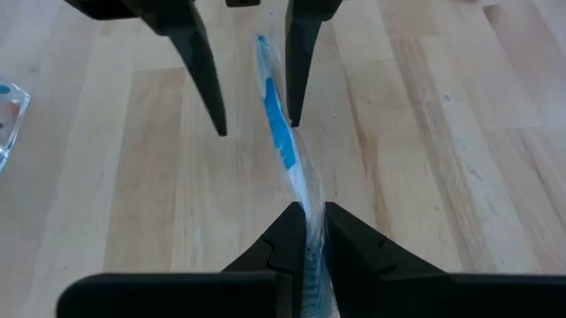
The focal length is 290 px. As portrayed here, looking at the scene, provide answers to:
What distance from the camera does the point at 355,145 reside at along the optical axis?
21.6cm

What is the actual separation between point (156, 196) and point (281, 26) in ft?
0.62

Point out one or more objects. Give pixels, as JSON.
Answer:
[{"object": "toothbrush", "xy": [306, 202]}]

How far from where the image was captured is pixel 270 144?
0.22 metres

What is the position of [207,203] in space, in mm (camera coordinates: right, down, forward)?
(-55, 30, 204)

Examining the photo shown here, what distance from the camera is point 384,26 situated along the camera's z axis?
26.4 centimetres

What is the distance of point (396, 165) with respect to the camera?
0.21 m

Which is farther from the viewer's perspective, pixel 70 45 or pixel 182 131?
pixel 70 45

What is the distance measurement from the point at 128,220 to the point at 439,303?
0.21m

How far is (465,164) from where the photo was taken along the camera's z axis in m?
0.20

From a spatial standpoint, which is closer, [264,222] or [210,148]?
[264,222]

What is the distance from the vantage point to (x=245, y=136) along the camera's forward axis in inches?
8.83

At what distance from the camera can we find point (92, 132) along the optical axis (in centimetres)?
23.4

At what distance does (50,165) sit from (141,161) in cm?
7.3

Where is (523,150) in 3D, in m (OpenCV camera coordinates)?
(0.173, -0.008, 0.206)

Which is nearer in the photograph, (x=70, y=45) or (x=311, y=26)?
(x=311, y=26)

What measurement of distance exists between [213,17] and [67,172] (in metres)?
0.19

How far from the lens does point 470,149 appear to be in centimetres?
20.8
